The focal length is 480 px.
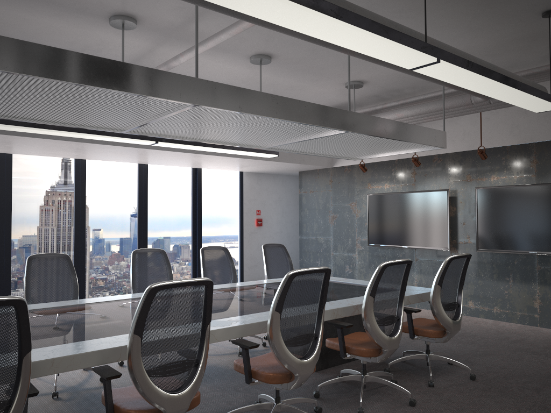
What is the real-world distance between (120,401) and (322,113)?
2.76 meters

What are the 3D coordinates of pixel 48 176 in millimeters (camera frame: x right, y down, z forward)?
(-3784, -498, 7961)

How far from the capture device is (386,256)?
27.8ft

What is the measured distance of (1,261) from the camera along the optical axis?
746 cm

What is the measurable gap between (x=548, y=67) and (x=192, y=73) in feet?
13.6

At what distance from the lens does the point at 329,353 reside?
474 centimetres

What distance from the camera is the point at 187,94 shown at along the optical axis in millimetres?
3334

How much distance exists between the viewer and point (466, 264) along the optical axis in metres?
4.49

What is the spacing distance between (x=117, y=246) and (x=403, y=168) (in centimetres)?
529

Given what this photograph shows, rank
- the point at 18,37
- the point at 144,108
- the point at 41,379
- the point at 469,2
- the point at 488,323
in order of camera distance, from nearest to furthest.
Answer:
the point at 144,108, the point at 469,2, the point at 41,379, the point at 18,37, the point at 488,323

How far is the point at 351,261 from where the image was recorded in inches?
359

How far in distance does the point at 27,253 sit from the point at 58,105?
16.9 ft

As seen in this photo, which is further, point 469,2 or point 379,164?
point 379,164

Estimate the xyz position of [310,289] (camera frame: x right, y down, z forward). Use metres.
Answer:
(0.24, 0.57, 3.27)

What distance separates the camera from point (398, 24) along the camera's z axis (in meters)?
3.47

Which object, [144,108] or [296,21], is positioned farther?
[144,108]

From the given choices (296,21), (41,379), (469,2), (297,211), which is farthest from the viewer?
(297,211)

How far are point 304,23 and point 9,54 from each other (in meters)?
1.63

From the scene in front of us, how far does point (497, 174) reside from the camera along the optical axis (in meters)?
6.98

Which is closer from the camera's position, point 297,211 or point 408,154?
point 408,154

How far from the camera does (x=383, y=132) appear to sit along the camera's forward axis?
15.5ft

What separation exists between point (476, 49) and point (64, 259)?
489 centimetres

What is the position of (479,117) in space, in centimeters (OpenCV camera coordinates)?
(309, -135, 721)
